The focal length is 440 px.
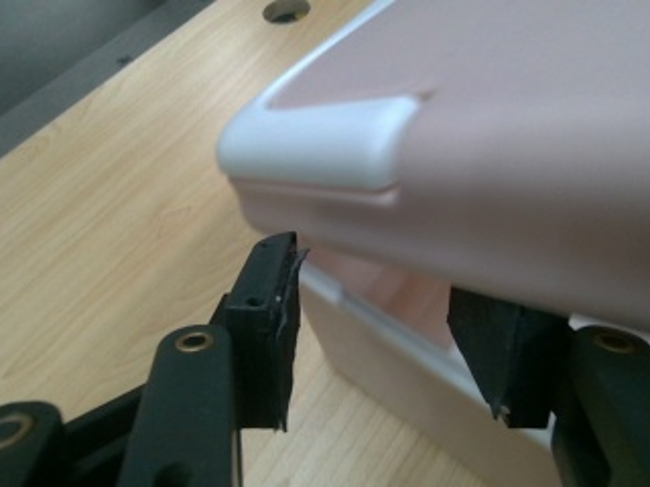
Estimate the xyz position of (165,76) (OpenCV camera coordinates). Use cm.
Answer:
(-15.1, -15.9, 41.7)

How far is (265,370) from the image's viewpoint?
0.253ft

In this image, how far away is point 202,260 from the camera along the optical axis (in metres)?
0.301

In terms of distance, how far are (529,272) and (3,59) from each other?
6.492 ft

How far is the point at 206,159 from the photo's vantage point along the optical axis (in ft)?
1.153

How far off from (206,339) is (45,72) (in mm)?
1773

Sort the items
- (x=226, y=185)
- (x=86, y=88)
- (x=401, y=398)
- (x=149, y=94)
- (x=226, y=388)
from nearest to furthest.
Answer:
(x=226, y=388) → (x=401, y=398) → (x=226, y=185) → (x=149, y=94) → (x=86, y=88)

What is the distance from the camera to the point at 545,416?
77 millimetres

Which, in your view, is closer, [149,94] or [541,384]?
[541,384]

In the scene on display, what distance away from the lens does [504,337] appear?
0.256 ft

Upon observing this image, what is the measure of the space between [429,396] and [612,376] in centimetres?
12.5

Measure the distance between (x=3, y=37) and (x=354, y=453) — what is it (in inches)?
79.67

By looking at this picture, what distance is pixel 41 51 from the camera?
1538mm

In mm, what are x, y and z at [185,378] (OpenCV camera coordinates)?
(-20, 19, 63)

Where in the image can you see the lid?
(529, 153)

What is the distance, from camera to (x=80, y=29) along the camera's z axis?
159.2 centimetres

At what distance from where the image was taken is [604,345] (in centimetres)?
6.8

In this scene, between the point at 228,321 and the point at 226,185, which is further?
the point at 226,185
